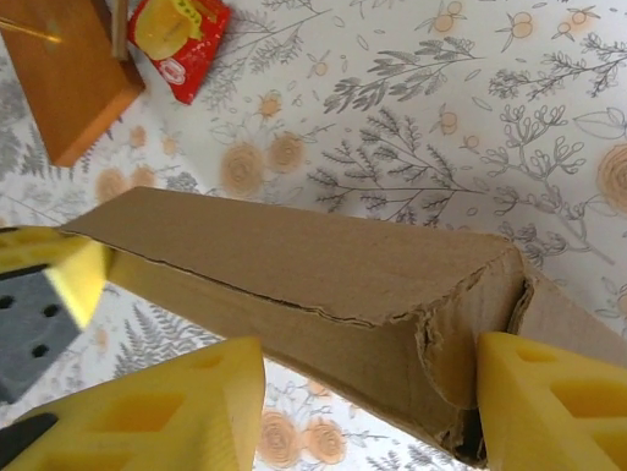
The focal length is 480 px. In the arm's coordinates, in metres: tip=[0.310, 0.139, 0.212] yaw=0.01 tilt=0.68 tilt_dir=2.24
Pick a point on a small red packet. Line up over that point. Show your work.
Small red packet: at (179, 22)
Where the gripper would land: (376, 354)
Offset right in the image ≈ -0.246 m
Offset up in the image ≈ 0.183 m
Image right, in the arm's axes = (cos(yaw), sin(yaw)) = (cos(0.01), sin(0.01)) = (1.000, 0.010)
Image up, in the arm's axes = (-sin(yaw), cos(yaw)) = (-0.010, 1.000)
Move = offset right · image right + offset up · image up = -0.246 · (1.000, 0.010) + 0.183 · (-0.010, 1.000) = (-0.248, 0.181) m
New position = tip + move = (0.310, 0.139) + (-0.248, 0.181) = (0.062, 0.320) m
Length of the move = √((-0.248)² + 0.181²) = 0.307 m
Already lined up (within 0.02 m)? 0.307 ≥ 0.02, so no
